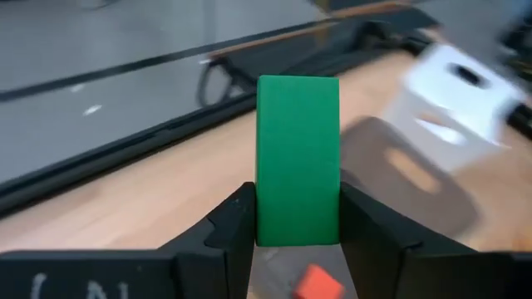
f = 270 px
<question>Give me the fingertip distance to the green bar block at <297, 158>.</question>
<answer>about 1.0 inches</answer>
